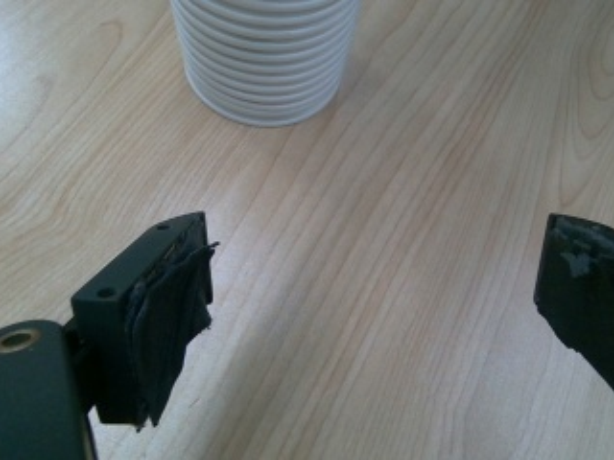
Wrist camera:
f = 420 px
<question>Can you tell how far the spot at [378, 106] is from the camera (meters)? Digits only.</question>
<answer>0.192</answer>
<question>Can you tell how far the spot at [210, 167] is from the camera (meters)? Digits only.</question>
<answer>0.172</answer>
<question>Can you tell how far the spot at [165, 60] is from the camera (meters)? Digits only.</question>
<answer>0.191</answer>
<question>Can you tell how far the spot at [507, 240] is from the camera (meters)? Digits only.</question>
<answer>0.171</answer>
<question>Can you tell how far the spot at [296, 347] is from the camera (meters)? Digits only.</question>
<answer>0.146</answer>
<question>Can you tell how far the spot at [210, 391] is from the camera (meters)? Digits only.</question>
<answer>0.139</answer>
